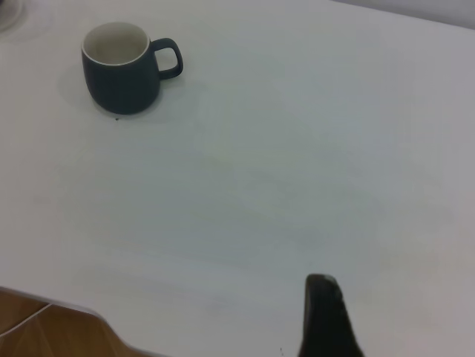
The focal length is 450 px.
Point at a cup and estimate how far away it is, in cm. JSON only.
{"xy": [122, 74], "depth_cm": 53.3}
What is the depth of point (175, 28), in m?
0.684
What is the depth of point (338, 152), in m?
0.577
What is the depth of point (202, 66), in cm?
64.6
